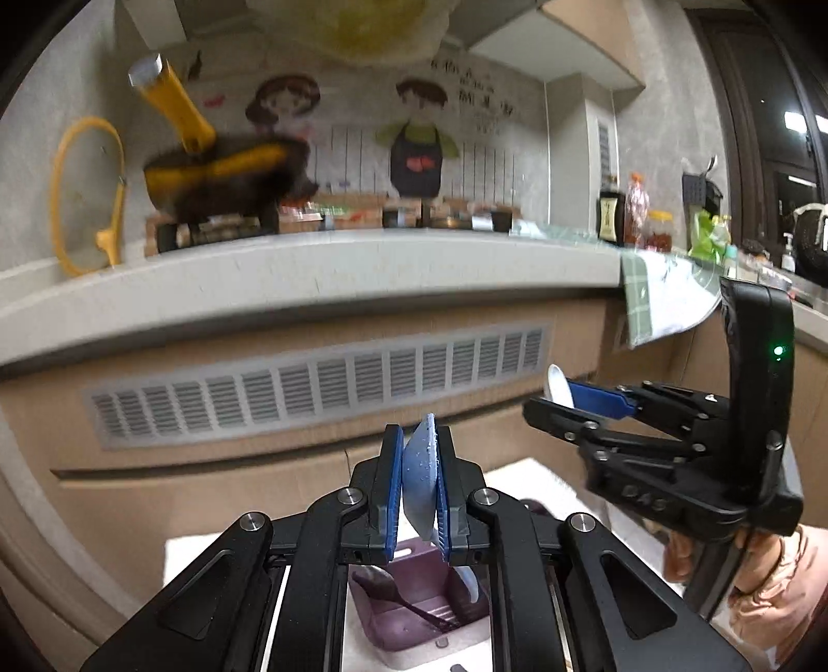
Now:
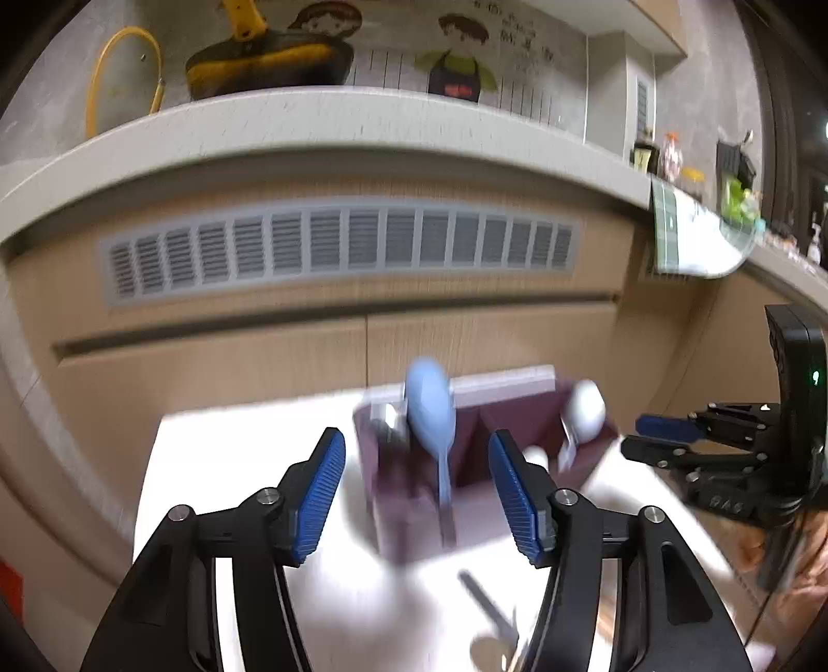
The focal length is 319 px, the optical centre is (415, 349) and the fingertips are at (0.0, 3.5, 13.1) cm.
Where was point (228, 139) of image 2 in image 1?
[187, 304]
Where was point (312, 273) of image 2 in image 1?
[289, 421]
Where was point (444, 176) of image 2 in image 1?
[407, 311]
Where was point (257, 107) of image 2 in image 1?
[209, 269]
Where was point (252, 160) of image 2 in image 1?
[214, 322]
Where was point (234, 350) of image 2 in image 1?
[226, 484]
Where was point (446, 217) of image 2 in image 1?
[413, 351]
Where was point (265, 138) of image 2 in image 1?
[222, 303]
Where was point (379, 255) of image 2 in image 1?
[351, 398]
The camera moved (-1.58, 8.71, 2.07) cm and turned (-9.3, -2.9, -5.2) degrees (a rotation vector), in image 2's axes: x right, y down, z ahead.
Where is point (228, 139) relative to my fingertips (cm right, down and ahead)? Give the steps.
Same point in image 1: (187, 304)
Lens distortion: too large to triangulate
Depth by eye: about 18.5 cm
Right of the camera: about -15.2 cm
Down from the camera: about -17.2 cm
From the fingertips = (right, down, depth) - fingertips = (-15.2, -17.2, 18.5) - (0.0, 3.5, 13.1) = (-15.2, -20.7, 5.4) cm
Between the fingers? no
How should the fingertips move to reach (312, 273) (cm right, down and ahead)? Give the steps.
Same point in image 1: (289, 421)
Lens distortion: too large to triangulate
Depth by eye: about 29.7 cm
Right of the camera: about -10.1 cm
Down from the camera: about -7.5 cm
From the fingertips = (right, down, depth) - fingertips = (-10.1, -7.5, 29.7) - (0.0, 3.5, 13.1) = (-10.1, -11.0, 16.6) cm
Between the fingers? no
